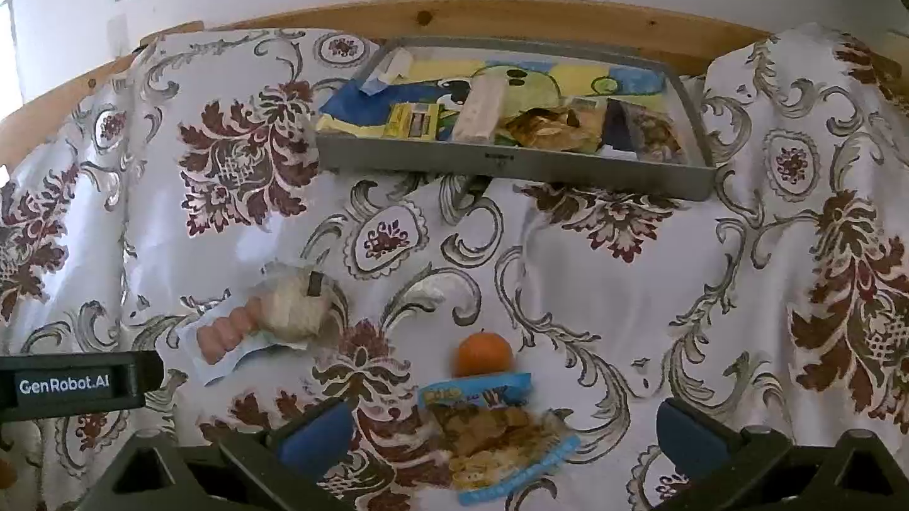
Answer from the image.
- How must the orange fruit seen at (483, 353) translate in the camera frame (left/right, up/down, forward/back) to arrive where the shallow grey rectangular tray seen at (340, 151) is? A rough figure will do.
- Left by 0.13 metres / up by 0.16 metres / forward by 0.09 metres.
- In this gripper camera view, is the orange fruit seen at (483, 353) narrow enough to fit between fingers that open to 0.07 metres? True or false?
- True.
